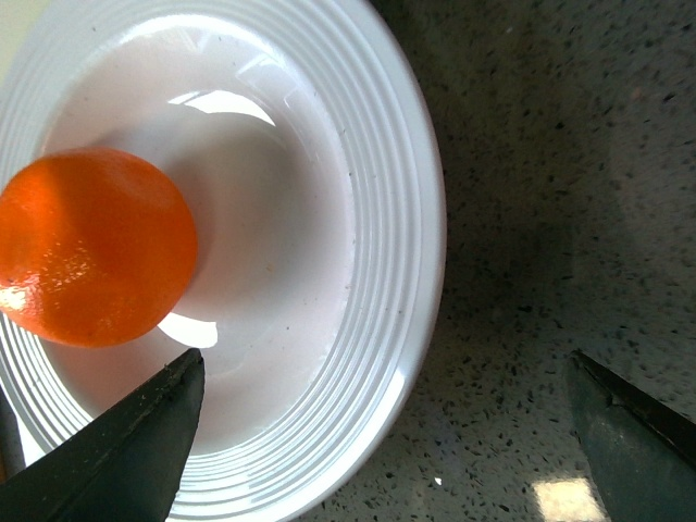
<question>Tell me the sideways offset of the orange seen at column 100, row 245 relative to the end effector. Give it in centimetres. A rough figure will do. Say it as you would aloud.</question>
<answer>Nine centimetres to the left.</answer>
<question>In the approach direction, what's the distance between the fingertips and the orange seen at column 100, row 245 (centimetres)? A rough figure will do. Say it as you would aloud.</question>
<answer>Four centimetres.</answer>
